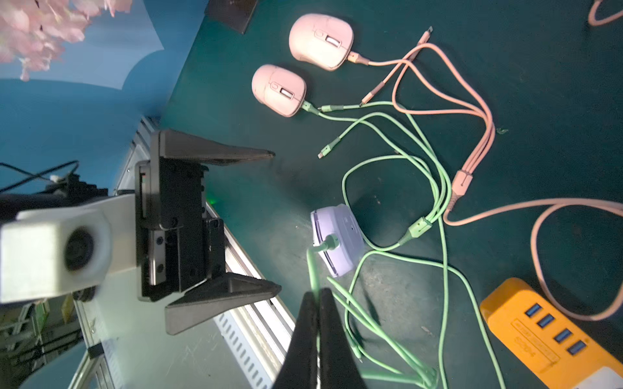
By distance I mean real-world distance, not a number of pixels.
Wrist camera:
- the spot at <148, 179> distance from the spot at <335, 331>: 16 centimetres
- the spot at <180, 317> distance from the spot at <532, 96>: 36 centimetres
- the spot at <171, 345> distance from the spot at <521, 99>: 66 centimetres
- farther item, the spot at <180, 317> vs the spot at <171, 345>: the spot at <171, 345>
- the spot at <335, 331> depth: 7 centimetres
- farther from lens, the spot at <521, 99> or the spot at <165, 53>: the spot at <165, 53>
